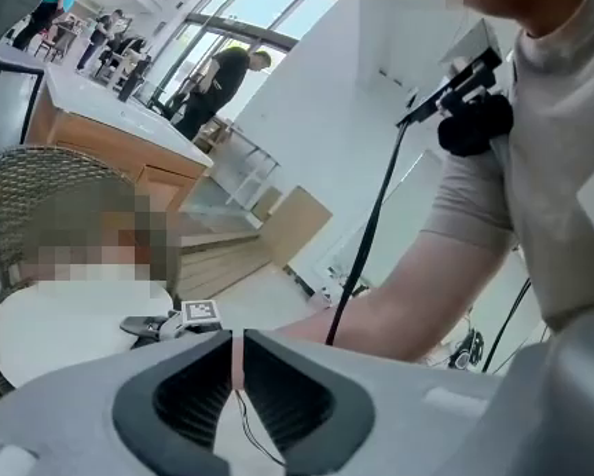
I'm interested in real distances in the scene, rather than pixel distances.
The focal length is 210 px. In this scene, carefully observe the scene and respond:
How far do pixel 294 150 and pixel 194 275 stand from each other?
7.475 feet

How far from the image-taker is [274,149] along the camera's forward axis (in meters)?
2.865

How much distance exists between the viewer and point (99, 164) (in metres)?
0.330

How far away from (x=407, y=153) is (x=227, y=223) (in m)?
2.502

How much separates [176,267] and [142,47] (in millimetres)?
5987

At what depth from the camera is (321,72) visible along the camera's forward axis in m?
2.645

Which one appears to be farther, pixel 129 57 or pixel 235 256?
pixel 235 256

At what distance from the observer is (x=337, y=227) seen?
9.351ft

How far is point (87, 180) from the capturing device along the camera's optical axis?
0.314 metres

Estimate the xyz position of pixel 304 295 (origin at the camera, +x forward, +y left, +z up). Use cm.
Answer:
(280.6, -11.6, -76.9)

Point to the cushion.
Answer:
(66, 328)

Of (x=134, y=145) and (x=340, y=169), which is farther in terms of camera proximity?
(x=340, y=169)

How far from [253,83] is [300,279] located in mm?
3479

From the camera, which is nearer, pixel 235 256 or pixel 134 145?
pixel 134 145

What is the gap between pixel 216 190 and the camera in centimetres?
252.9

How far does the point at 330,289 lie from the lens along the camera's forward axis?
2803mm

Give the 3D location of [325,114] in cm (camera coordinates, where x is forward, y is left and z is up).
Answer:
(271.5, -45.9, 171.2)

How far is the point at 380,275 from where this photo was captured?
9.647ft
